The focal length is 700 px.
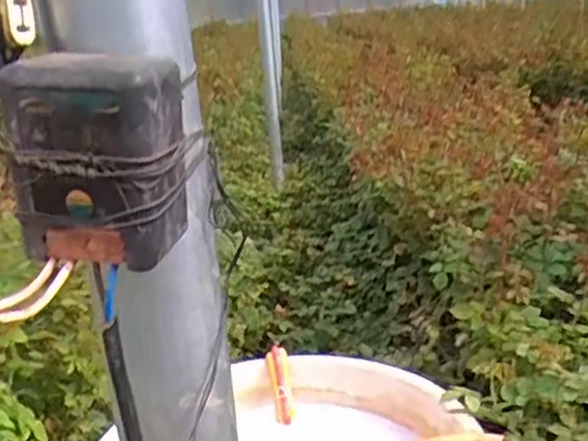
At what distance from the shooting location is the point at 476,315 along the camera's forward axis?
153.1 cm

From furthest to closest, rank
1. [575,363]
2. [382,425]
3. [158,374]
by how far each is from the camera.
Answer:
[382,425]
[575,363]
[158,374]

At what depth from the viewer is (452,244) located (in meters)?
1.97

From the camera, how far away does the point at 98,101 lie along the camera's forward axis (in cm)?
28.7

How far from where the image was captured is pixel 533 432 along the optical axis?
1101 mm

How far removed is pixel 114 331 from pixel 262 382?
1.38 metres

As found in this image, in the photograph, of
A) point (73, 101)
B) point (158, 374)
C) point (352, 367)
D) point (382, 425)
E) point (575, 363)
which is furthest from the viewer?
point (352, 367)

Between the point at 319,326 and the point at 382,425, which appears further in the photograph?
the point at 319,326

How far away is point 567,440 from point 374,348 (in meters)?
1.26

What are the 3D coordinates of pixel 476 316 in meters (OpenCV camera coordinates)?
(0.401, 0.212, 1.533)

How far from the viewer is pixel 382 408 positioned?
5.490 ft

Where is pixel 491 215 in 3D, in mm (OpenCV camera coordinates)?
(576, -15, 2034)

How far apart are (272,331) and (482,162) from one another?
112.1 centimetres

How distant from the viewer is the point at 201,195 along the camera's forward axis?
38.4 cm

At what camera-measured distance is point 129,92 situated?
0.29 metres

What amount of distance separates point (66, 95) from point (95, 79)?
16mm

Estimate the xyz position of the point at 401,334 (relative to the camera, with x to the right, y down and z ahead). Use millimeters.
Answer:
(395, 418, 2560)

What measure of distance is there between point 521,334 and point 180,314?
3.828ft

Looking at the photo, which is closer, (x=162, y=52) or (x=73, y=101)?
(x=73, y=101)

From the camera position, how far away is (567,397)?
112.4 centimetres

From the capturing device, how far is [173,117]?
0.32m

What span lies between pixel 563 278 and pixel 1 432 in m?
1.30

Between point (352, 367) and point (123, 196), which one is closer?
point (123, 196)
